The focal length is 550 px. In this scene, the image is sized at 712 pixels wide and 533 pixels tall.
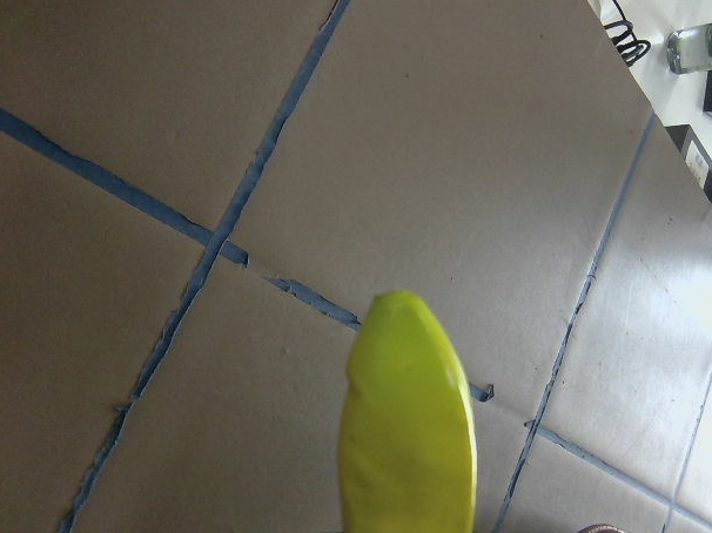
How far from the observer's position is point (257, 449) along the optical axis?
1.231 ft

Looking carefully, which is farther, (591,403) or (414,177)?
(591,403)

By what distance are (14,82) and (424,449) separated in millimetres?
269

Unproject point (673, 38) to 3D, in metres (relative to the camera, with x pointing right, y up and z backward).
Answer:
(0.498, 0.358, -0.849)

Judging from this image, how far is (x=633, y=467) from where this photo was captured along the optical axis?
0.70m

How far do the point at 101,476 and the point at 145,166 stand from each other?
0.594ft

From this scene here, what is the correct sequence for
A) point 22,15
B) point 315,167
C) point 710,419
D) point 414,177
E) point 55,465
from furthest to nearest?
point 710,419
point 414,177
point 315,167
point 55,465
point 22,15

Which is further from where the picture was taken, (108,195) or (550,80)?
(550,80)

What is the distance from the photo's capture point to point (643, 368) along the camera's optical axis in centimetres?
69.5

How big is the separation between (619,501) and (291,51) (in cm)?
67.2

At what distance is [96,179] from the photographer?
0.990 feet

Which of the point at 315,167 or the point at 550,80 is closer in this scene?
the point at 315,167

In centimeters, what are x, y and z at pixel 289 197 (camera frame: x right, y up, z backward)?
(-4.5, 4.7, -37.2)

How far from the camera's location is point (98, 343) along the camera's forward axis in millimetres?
309

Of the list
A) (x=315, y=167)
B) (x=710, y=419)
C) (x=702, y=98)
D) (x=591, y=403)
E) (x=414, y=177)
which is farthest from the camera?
(x=702, y=98)

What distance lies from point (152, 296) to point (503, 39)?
367 millimetres

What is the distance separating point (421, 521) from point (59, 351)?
23.7 centimetres

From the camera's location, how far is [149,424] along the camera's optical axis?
1.084ft

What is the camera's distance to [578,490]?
2.062 ft

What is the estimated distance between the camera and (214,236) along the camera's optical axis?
1.126 ft

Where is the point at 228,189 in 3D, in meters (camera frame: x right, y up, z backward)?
(-0.080, 0.048, -0.346)

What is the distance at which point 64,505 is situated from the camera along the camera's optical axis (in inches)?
12.03

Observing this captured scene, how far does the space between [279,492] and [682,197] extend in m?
0.64
